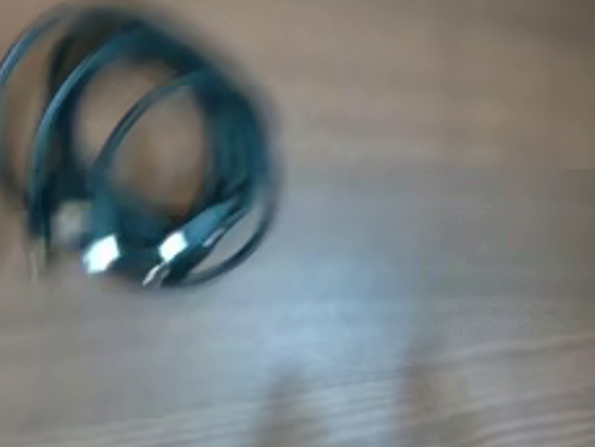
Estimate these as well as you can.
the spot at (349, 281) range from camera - 47.1 centimeters
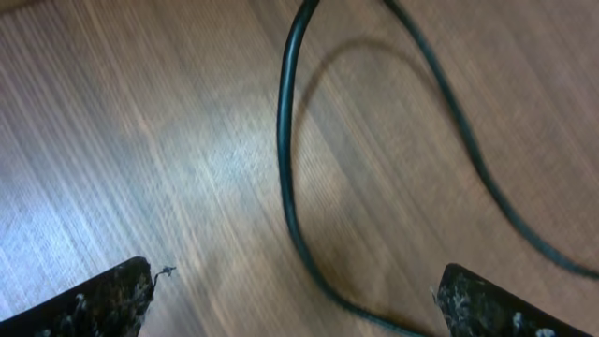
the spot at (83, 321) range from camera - 6.6 centimeters
